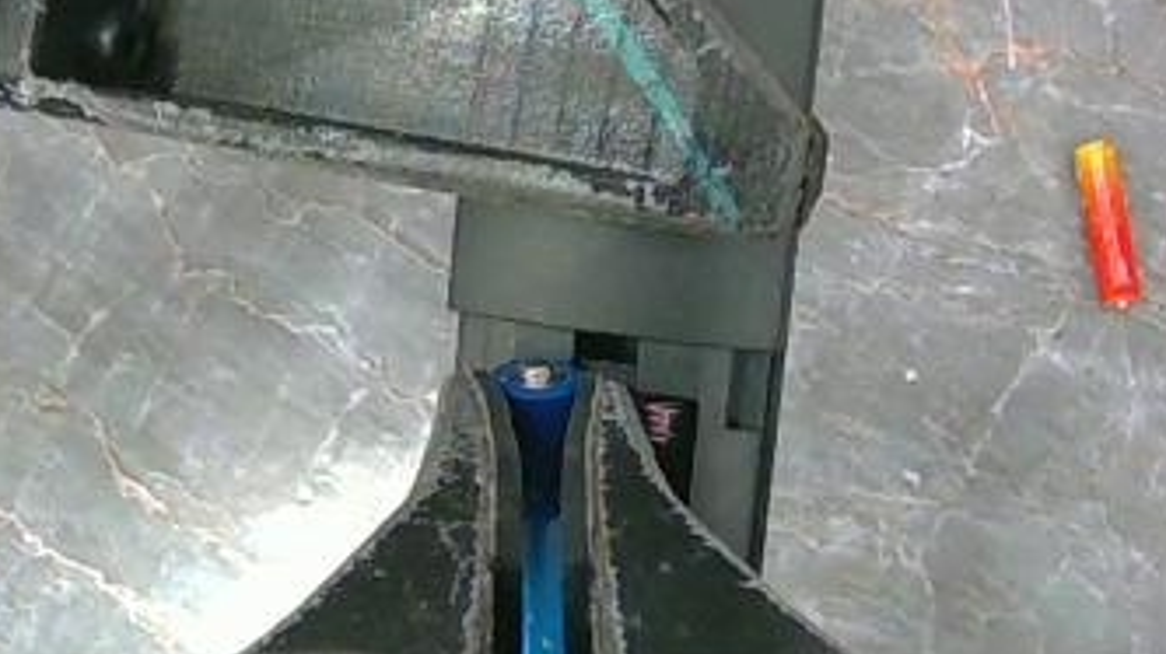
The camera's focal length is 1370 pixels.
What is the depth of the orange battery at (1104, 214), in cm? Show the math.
Real size: about 4.4 cm
Opposite edges: (1091, 140), (1121, 305)
Size in the image = sqrt((1121 - 1091)^2 + (305 - 140)^2) = 168 px
Distance = focal length * real size / size in the image = 1370 * 4.4 / 168 = 35.9 cm
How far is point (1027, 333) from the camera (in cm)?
35.3
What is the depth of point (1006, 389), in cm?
34.9
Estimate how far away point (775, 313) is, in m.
0.148
